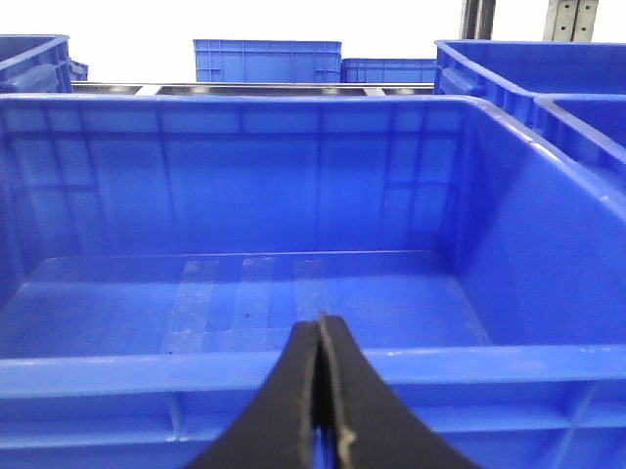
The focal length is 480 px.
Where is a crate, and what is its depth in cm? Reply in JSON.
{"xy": [222, 61], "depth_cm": 141.2}
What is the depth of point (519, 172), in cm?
34.5
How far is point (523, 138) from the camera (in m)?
0.343
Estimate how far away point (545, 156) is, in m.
0.315
